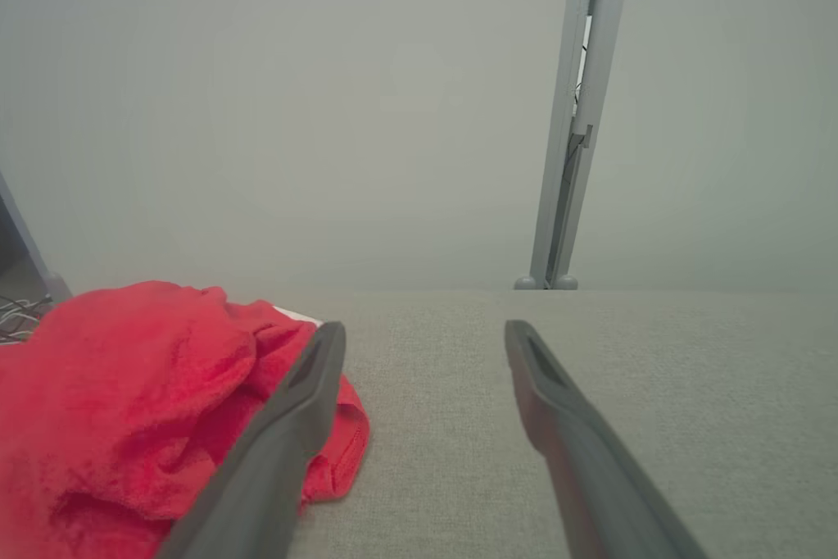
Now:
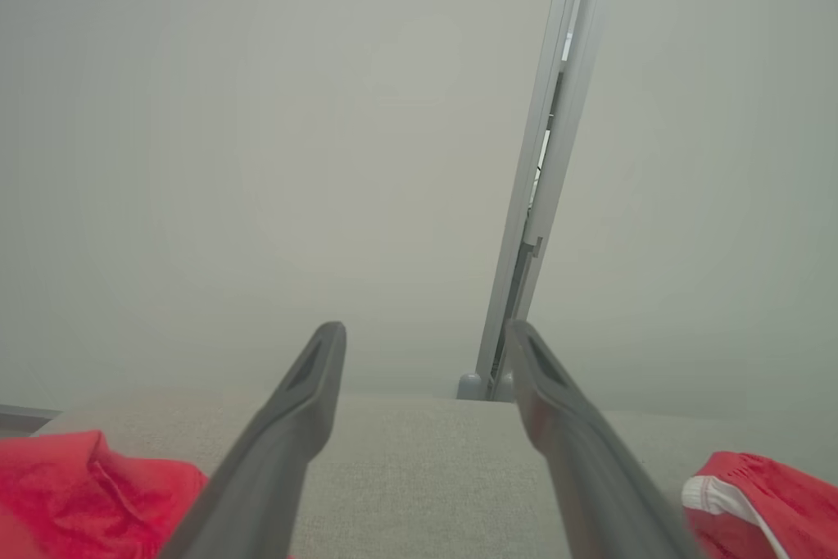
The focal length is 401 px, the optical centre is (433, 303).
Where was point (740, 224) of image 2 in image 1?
[821, 85]
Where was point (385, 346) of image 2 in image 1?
[439, 256]
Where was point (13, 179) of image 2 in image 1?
[91, 132]
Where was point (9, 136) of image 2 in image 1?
[80, 91]
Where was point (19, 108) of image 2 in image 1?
[83, 63]
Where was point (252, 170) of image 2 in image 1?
[295, 92]
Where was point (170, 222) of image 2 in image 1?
[230, 154]
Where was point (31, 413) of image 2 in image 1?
hidden
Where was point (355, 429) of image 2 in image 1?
[413, 310]
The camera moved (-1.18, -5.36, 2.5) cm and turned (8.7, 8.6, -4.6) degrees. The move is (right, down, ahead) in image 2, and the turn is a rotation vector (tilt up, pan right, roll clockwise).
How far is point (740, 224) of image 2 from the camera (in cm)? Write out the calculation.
In image 1: (821, 85)
Lens distortion: too large to triangulate
Estimated depth ≈ 65.4 cm
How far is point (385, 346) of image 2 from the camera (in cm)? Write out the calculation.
In image 1: (439, 256)
Lens distortion: small
With the camera's turn undone = (439, 256) rotated by (-8.7, -8.6, 4.6) degrees = (380, 315)
Parallax in y = 315 - 346 = -31 px
Pixels from centre = 315 - 303 = 12 px
Depth = (focal length · move down - pixels from centre · move ahead) / parallax = (401 · (-5.36) - 12 · 2.5) / (-31) = (-2149.36 - 30) / (-31) = -2179.36 / (-31) = 70.3 cm
